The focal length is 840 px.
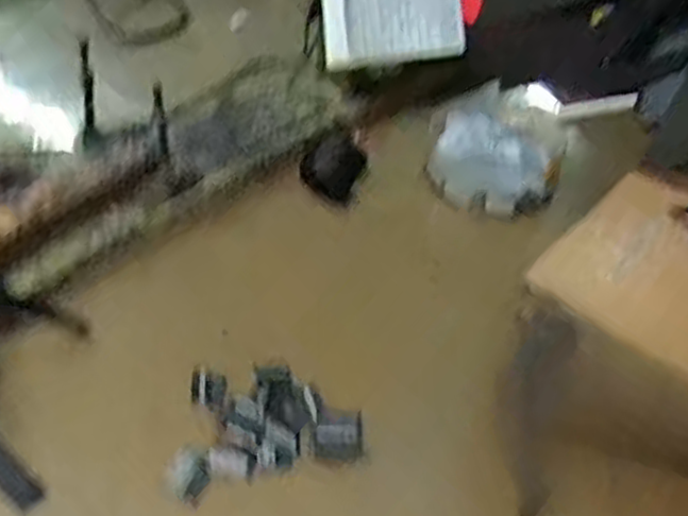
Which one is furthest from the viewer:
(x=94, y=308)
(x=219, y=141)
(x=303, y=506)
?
(x=219, y=141)

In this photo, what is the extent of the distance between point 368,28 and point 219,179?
162 mm

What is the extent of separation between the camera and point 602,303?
510 millimetres

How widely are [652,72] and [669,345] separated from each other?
397mm

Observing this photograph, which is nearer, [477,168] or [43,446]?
[43,446]

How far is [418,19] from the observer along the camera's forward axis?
2.051 feet

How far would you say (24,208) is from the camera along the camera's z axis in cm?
49.8

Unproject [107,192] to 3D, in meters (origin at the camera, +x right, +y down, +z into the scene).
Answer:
(-0.150, -0.042, 0.528)

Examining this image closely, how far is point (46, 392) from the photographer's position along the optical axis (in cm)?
45.0

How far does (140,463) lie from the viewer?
0.42 m

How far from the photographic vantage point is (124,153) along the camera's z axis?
0.54 meters

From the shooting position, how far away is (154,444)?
0.43 m

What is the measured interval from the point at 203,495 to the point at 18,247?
18.7 centimetres

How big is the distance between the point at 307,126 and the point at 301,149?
2.6cm

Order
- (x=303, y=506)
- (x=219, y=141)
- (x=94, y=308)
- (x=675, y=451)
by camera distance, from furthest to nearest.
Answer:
(x=219, y=141) > (x=94, y=308) > (x=675, y=451) > (x=303, y=506)

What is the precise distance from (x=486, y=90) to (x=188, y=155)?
27.2cm

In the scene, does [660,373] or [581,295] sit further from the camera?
[581,295]

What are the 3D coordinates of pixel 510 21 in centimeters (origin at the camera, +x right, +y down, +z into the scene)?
(17.4, -24.7, 87.1)

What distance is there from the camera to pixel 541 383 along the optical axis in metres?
0.47

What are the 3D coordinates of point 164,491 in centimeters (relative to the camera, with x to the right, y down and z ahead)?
(-8.8, 11.4, 40.9)

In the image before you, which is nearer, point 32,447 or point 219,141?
point 32,447

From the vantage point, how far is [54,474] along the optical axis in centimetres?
41.2

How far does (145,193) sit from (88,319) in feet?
0.31
